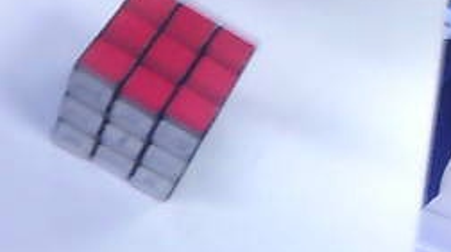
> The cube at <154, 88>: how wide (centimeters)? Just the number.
5.6
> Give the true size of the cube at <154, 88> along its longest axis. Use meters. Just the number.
0.080
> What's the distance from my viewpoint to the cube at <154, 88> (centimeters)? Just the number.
31.9
